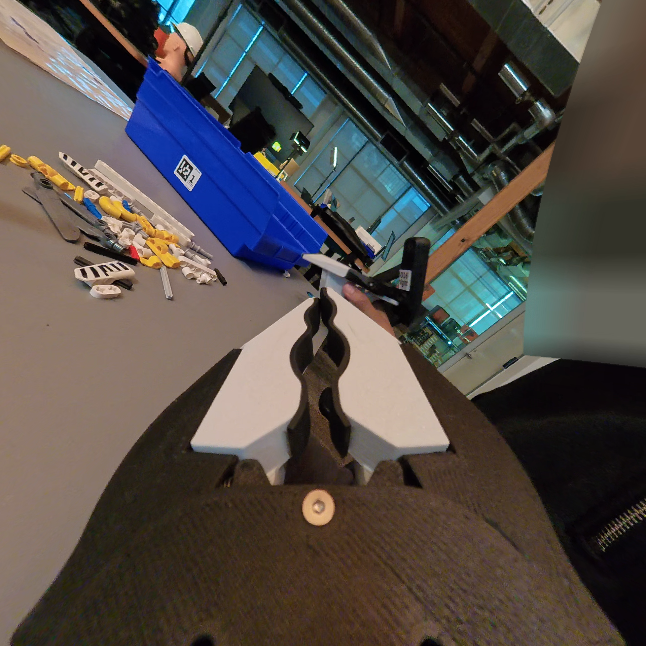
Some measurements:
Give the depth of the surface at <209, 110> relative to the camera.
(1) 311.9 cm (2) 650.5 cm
1
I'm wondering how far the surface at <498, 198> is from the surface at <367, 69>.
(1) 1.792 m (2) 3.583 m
2
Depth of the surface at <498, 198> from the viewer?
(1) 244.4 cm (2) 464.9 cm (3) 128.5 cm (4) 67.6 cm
1
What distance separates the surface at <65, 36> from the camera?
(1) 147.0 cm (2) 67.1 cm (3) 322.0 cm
3
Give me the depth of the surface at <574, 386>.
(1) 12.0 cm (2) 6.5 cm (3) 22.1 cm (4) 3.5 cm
3
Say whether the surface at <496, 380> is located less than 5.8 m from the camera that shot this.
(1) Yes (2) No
1
